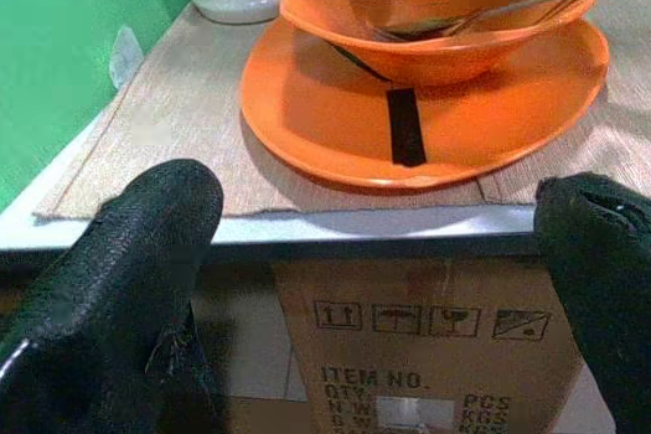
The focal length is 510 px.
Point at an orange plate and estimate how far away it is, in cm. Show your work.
Location: (311, 107)
Edge pixels: (242, 102), (588, 105)
Size in pixels = √((588 - 242)² + (105 - 102)²) = 346 px
Physical size ≈ 19.4 cm
Depth = focal length · physical size / size in pixels = 510 · 19.4 / 346 = 28.6 cm
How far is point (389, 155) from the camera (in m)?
0.266
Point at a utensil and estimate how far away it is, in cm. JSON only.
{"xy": [406, 30], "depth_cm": 35.0}
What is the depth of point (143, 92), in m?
0.356
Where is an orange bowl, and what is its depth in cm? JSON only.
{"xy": [336, 11], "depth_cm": 34.9}
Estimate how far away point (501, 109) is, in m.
0.283
